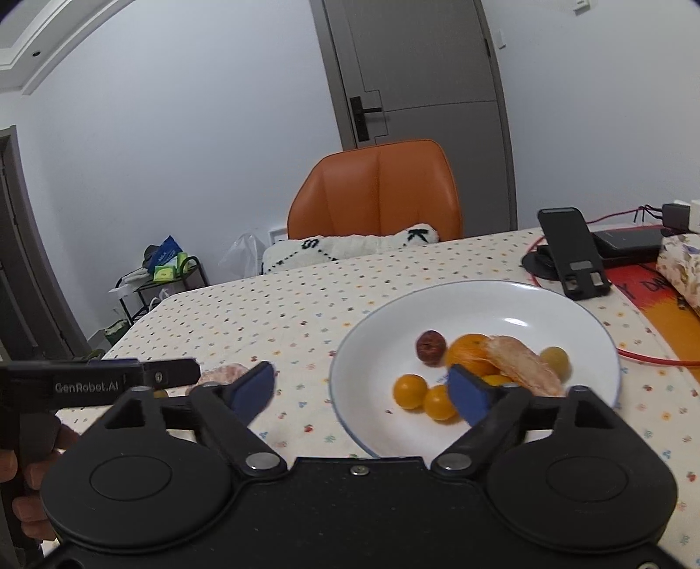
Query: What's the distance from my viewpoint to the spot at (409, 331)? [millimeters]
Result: about 289 mm
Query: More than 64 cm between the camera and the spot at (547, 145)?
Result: yes
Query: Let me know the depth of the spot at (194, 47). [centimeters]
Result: about 129.4 cm
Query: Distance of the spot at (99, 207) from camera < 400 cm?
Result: yes
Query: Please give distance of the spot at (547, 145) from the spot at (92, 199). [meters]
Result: about 2.768 m
